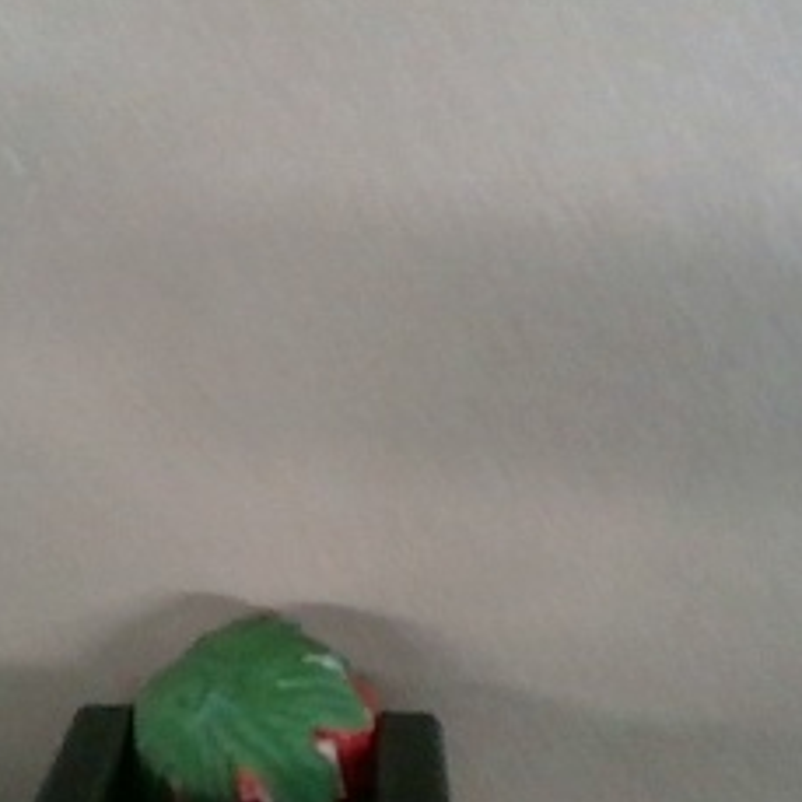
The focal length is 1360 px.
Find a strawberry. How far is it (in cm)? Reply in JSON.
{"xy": [253, 733], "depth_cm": 14.5}
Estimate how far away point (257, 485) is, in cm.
16.4
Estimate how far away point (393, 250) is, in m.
0.16
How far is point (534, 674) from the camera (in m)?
0.17
